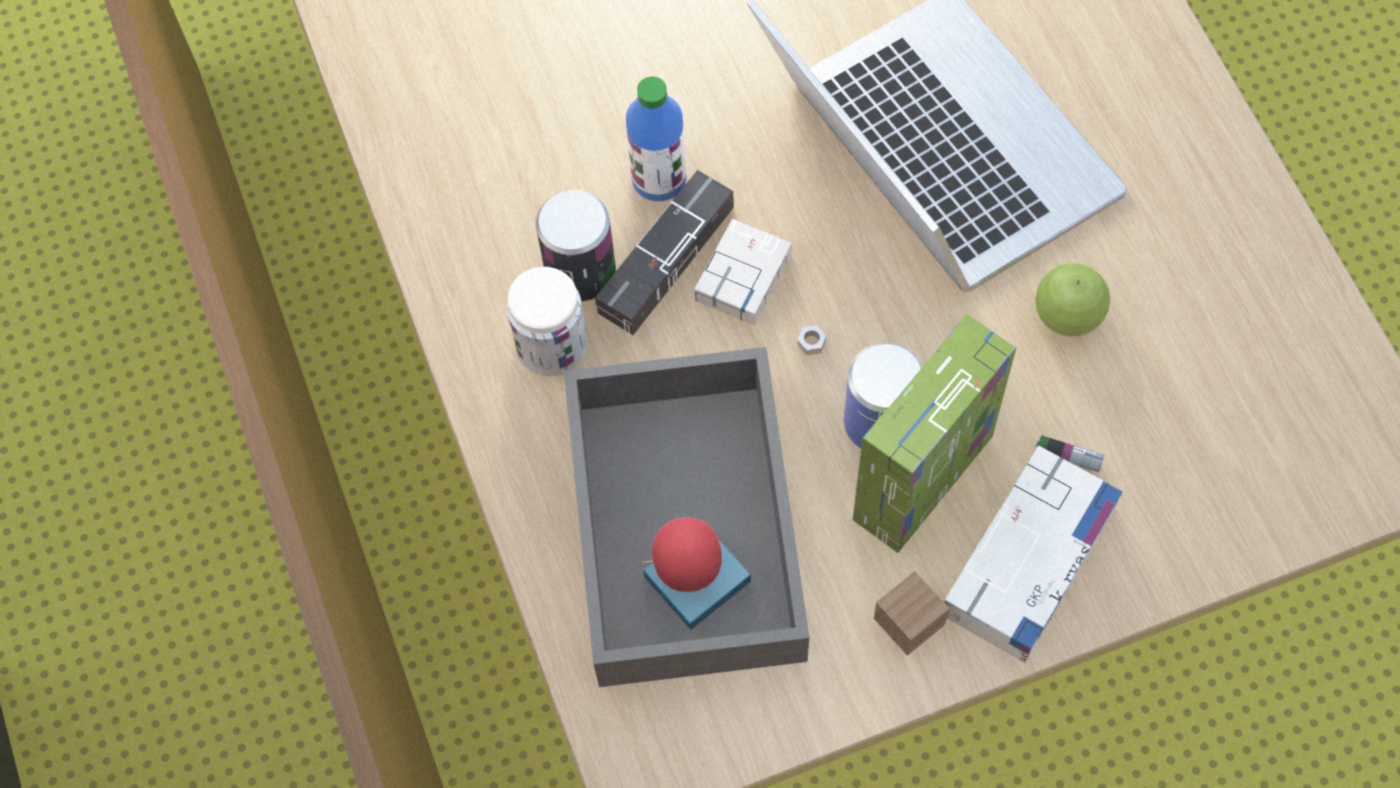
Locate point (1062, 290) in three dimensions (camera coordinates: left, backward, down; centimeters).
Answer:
(-36.0, -202.8, -10.3)

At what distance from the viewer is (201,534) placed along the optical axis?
2.755 meters

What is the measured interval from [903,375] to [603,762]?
462mm

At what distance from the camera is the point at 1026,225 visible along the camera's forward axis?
212.0 centimetres

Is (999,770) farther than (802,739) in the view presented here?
Yes

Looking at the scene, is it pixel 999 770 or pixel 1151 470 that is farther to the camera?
pixel 999 770

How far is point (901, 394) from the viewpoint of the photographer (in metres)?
1.834

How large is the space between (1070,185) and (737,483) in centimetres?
48.3

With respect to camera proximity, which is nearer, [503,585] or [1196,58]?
[1196,58]

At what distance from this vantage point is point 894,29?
2.227 m

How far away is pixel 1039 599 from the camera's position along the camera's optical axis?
1916 mm

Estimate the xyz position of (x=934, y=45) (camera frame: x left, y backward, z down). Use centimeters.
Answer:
(-25.5, -221.7, -37.9)

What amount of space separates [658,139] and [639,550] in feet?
1.354

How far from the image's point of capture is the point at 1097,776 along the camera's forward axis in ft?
8.494

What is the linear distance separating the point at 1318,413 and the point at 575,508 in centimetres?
74.7

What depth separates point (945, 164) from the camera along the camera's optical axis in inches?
84.82

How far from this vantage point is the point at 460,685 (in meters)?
2.659

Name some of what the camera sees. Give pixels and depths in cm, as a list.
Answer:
- jar (547, 321): 197.7 cm
- battery (1072, 453): 200.7 cm
